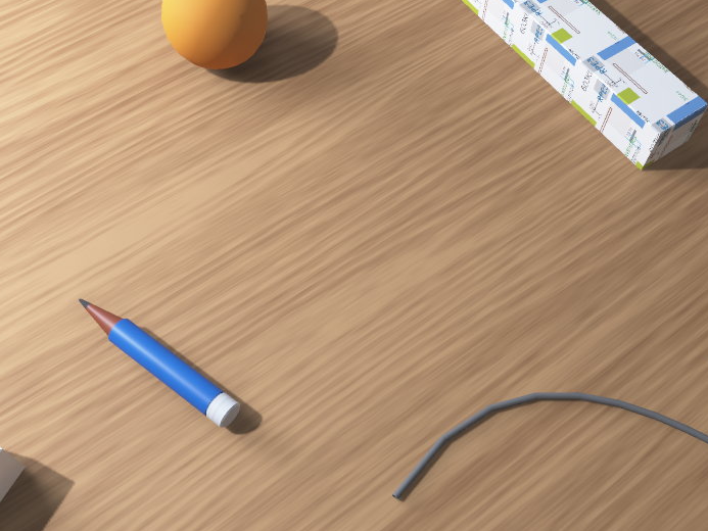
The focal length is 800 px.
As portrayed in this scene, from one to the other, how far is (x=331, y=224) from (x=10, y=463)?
225 millimetres

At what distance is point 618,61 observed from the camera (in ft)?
1.712

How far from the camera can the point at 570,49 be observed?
0.527 meters

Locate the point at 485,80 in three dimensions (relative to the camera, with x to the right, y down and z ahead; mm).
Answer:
(93, -131, 564)

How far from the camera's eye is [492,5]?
0.572 metres

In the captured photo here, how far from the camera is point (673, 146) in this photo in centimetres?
52.9

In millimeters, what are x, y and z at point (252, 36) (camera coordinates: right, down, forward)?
(-68, -153, 533)

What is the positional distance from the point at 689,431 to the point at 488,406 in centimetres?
10.9

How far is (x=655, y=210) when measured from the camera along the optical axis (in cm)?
51.1

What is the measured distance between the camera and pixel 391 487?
42.5cm

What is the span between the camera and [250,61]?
0.571 meters

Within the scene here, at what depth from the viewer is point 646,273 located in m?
0.489

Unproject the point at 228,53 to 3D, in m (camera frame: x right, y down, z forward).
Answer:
(-0.084, -0.141, 0.531)

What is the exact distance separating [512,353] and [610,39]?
0.749 ft

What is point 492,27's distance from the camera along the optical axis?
585 mm

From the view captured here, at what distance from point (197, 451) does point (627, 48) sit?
37.3 cm
